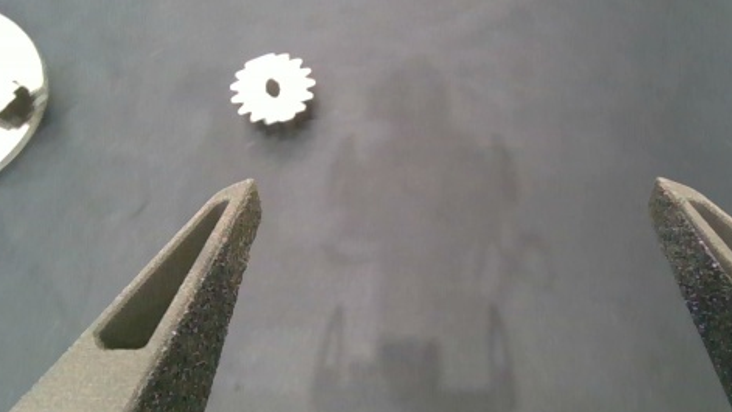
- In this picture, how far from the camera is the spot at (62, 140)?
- That's 37.3 cm.
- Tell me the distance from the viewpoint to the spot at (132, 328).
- 8.6 cm, roughly.
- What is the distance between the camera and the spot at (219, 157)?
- Estimated at 36.6 cm.
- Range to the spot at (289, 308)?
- Roughly 34.1 cm.
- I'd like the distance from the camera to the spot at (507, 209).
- Approximately 35.2 cm.
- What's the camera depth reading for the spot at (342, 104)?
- 37.3 cm, roughly.
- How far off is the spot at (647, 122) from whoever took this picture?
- Estimated at 36.4 cm.
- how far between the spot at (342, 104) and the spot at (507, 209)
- About 14.1 cm, straight-line.
